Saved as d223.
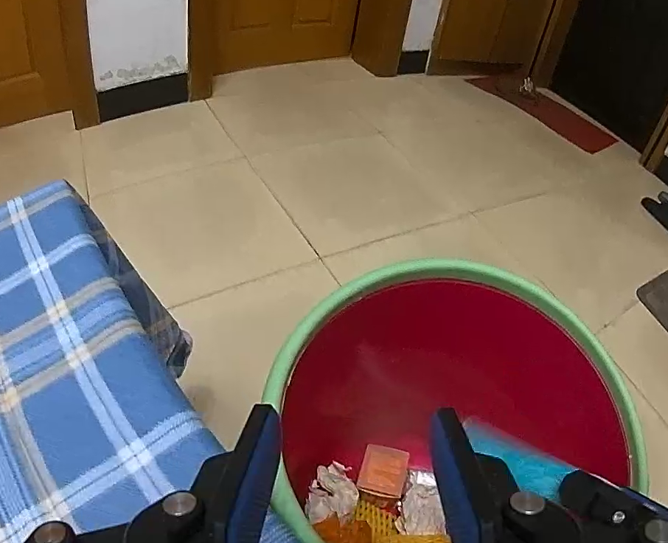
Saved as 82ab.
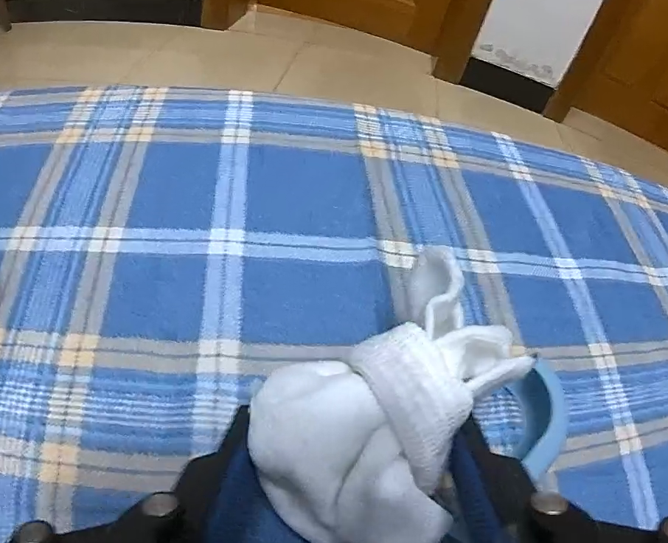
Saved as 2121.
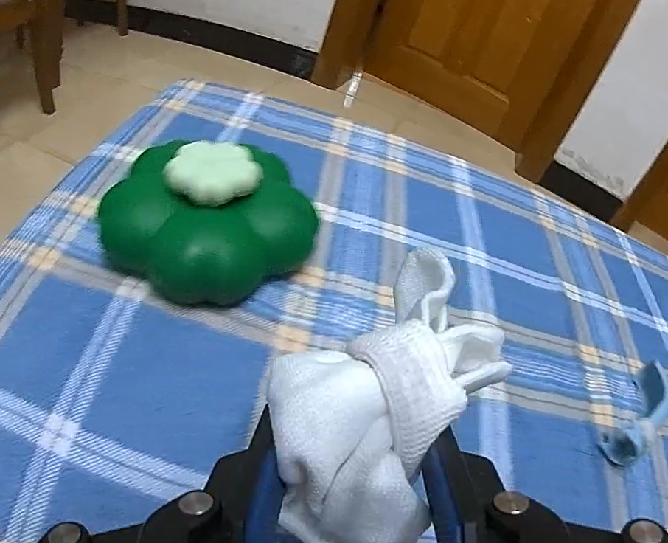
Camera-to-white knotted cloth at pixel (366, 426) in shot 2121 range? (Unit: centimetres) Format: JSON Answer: {"estimate_cm": 9}
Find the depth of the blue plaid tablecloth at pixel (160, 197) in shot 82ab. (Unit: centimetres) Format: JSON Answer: {"estimate_cm": 17}
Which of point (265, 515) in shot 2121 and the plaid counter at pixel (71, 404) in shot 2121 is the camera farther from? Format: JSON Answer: {"estimate": "plaid counter at pixel (71, 404) in shot 2121"}
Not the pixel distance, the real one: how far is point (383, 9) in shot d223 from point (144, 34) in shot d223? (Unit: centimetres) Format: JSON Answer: {"estimate_cm": 107}
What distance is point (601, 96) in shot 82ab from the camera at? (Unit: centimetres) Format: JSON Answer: {"estimate_cm": 162}
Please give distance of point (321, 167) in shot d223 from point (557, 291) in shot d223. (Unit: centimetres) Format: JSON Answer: {"estimate_cm": 78}
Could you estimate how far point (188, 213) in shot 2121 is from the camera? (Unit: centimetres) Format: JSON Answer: {"estimate_cm": 17}
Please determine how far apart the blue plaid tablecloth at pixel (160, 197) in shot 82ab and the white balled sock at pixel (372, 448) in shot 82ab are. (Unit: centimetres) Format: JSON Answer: {"estimate_cm": 13}
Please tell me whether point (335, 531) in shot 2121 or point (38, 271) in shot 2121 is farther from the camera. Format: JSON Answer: {"estimate": "point (38, 271) in shot 2121"}
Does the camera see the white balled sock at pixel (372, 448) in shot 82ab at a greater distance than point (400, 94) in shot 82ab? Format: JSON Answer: {"estimate": false}
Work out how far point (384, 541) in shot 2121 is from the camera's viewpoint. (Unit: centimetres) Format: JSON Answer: {"estimate_cm": 9}
